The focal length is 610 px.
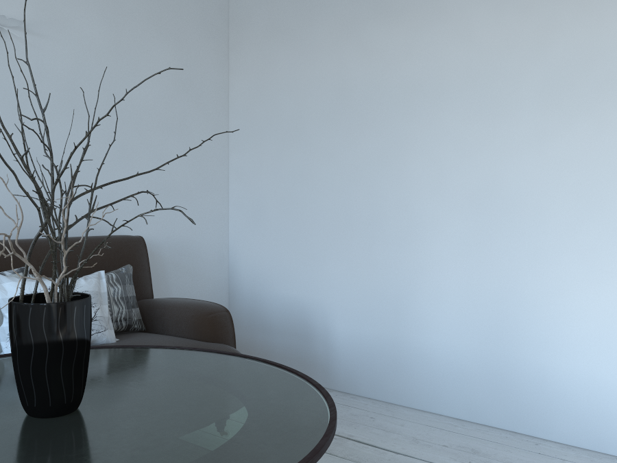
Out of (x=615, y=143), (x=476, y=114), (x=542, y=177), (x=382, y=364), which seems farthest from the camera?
(x=382, y=364)

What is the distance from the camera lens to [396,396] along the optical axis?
3.00 metres

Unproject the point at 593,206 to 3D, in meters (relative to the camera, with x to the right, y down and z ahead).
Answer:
(1.14, -0.10, 2.42)

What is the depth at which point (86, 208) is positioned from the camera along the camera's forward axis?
9.57 ft

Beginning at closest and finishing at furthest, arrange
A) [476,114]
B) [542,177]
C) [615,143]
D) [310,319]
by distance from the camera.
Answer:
[615,143] → [542,177] → [476,114] → [310,319]

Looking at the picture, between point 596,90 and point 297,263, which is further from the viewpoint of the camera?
point 297,263

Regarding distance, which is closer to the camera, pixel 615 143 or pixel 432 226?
pixel 615 143

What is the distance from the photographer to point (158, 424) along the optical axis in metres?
1.35

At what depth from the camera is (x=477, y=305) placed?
2.73 meters

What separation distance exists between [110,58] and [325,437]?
2.37 metres

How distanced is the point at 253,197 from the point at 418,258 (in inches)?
43.6

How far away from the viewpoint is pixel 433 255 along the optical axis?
112 inches

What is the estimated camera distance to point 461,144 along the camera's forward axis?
276 cm

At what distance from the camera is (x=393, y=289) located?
2.99 m

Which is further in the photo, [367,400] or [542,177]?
[367,400]

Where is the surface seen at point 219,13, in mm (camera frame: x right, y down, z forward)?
(-518, -1263, 3554)

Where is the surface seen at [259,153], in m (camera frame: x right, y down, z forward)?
(-0.28, -0.45, 3.50)

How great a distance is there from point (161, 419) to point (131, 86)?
214cm

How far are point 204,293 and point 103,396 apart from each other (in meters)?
1.99

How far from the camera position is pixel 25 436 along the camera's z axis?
1.28m

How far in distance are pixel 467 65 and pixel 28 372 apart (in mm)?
2188

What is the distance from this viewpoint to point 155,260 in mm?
3245

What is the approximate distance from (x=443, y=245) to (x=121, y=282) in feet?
4.75
